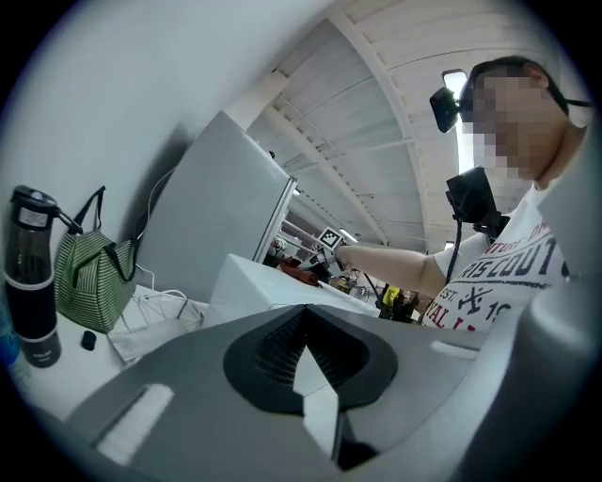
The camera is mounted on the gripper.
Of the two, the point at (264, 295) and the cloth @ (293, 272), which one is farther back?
In this photo, of the point at (264, 295) and the cloth @ (293, 272), the more distant one is the cloth @ (293, 272).

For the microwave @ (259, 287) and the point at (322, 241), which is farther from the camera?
Out of the microwave @ (259, 287) and the point at (322, 241), the one further from the camera is the point at (322, 241).

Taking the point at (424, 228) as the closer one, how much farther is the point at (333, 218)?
The depth gap between the point at (424, 228) and the farther point at (333, 218) is 196.4 centimeters.

